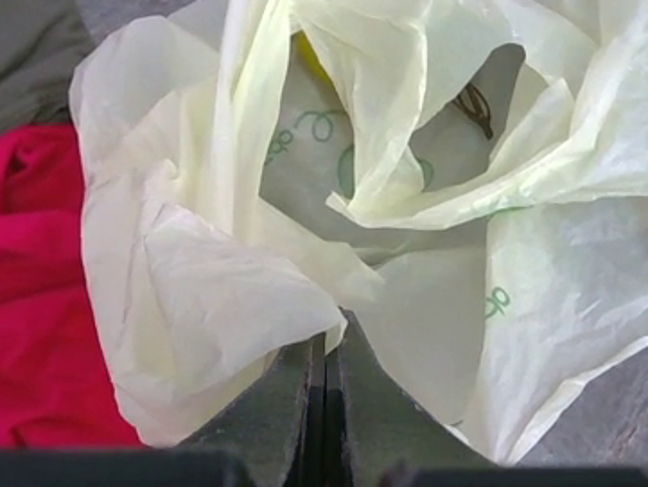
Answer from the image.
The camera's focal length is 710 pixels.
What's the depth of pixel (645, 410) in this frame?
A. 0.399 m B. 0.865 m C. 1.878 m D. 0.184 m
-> A
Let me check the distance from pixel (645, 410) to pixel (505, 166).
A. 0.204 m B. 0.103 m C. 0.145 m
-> A
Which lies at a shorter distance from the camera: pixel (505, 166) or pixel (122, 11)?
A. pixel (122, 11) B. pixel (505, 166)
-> B
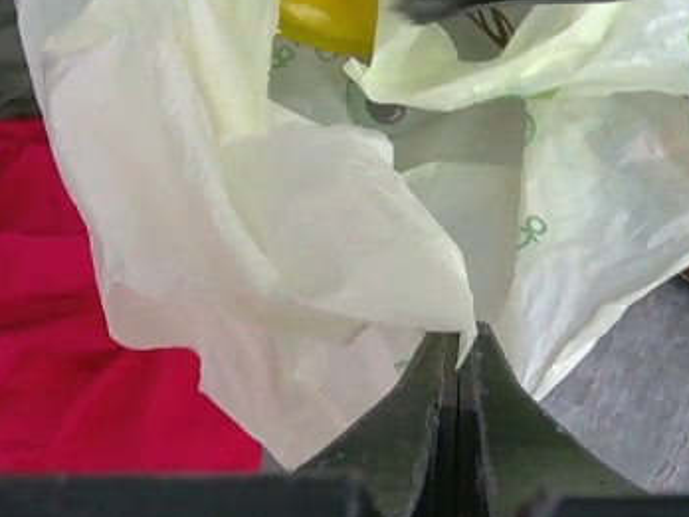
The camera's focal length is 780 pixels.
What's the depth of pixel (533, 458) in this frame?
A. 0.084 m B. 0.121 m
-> A
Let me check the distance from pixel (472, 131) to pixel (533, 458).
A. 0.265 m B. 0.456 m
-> A
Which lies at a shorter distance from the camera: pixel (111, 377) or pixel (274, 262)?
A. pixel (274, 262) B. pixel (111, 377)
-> A
